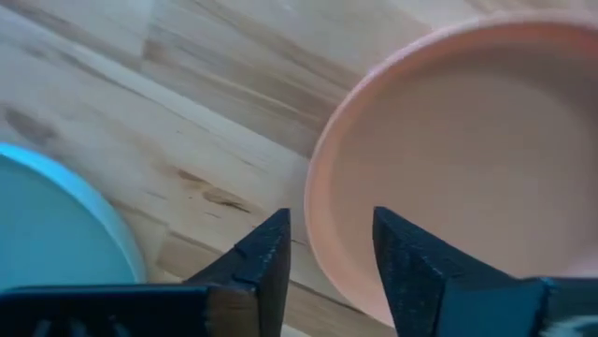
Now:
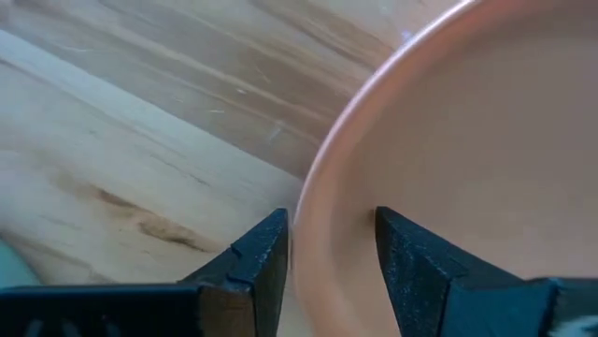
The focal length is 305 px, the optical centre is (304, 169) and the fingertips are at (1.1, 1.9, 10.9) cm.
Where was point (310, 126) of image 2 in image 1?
[314, 126]
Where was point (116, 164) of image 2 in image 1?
[192, 152]
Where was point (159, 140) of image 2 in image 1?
[221, 136]
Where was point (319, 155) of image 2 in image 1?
[317, 148]
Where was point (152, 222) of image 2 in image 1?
[212, 191]
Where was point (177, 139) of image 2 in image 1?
[232, 134]
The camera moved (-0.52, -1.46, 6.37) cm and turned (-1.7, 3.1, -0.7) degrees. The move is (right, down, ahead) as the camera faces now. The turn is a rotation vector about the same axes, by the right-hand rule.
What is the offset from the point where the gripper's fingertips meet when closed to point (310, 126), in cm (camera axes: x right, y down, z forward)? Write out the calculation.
Same point in image 1: (314, 126)
Lens distortion: small
With the camera's turn undone = (314, 126) rotated by (1.7, -3.1, 0.7) degrees = (298, 117)
Disparity in x = 298 − 310 = -12 px
Pixels from centre = 298 − 304 = -6 px
Depth = (focal length × move right − pixels from centre × move ahead) ÷ disparity = (305 × (-0.52) − (-6) × 6.37) ÷ (-12) = (-158.6 − (-38.22)) ÷ (-12) = -120.38 ÷ (-12) = 10.0 cm
Right of the camera = (x − centre x) × depth ÷ focal length = (310 − 304) × 10.0 ÷ 305 = 0.2 cm
Down from the camera = (y − centre y) × depth ÷ focal length = (126 − 169) × 10.0 ÷ 305 = -1.4 cm
From the fingertips = (right, down, depth) − fingertips = (0.2, -1.4, 10.0) − (1.1, 1.9, 10.9) = (-0.9, -3.3, -0.9) cm
If I closed now, would that point be between the fingertips? no
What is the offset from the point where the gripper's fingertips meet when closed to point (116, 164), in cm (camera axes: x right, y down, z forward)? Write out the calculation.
Same point in image 1: (192, 152)
Lens distortion: small
With the camera's turn undone = (192, 152) rotated by (1.7, -3.1, 0.7) degrees = (173, 141)
Disparity in x = 173 − 116 = 57 px
Pixels from centre = 173 − 304 = -131 px
Depth = (focal length × move right − pixels from centre × move ahead) ÷ disparity = (305 × (-0.52) − (-131) × 6.37) ÷ 57 = (-158.6 − (-834.47)) ÷ 57 = 675.87 ÷ 57 = 11.9 cm
Right of the camera = (x − centre x) × depth ÷ focal length = (116 − 304) × 11.9 ÷ 305 = -7.3 cm
Down from the camera = (y − centre y) × depth ÷ focal length = (164 − 169) × 11.9 ÷ 305 = -0.2 cm
From the fingertips = (right, down, depth) − fingertips = (-7.3, -0.2, 11.9) − (1.1, 1.9, 10.9) = (-8.4, -2.1, 1.0) cm
If I closed now, would that point be between the fingertips? no
